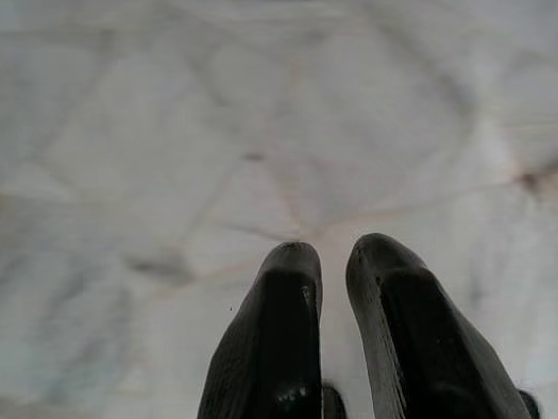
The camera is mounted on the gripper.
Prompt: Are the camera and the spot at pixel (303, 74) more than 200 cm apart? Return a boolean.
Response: False

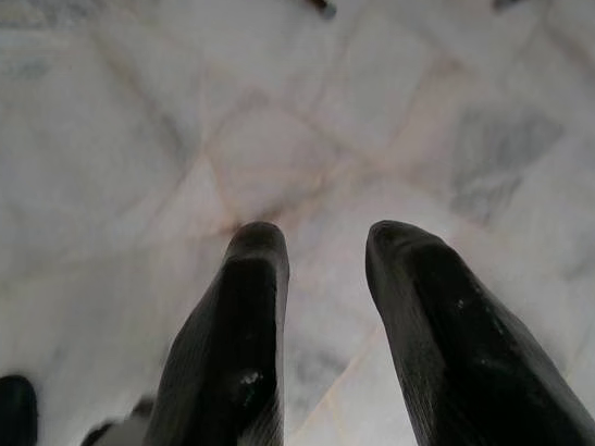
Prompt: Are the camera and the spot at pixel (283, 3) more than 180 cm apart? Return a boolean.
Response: False

